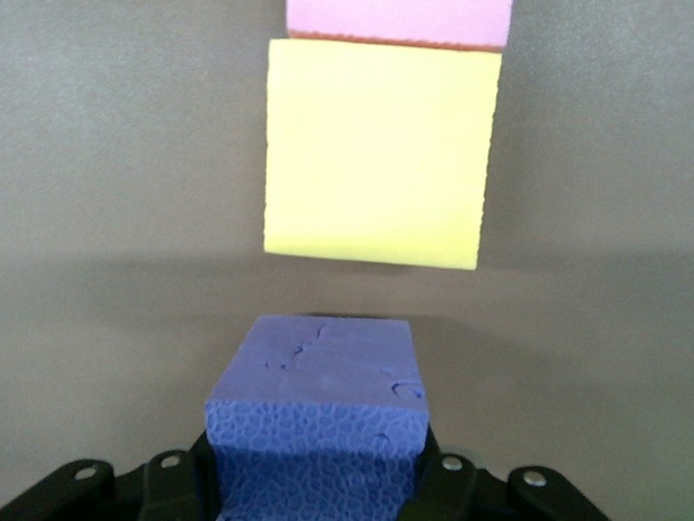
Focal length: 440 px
The spot at (581, 375) has a depth from the camera of 19.5 cm.
Between the spot at (666, 276) and the purple block at (313, 491), the nearer to the camera turns out to be the purple block at (313, 491).
The direct distance between the purple block at (313, 491) and the spot at (496, 315) works out to 11.1 cm.
The spot at (363, 120) lies at roughly 12.5 cm from the camera.
The vector from the spot at (666, 276) to the spot at (126, 368) has a length of 24.4 cm.
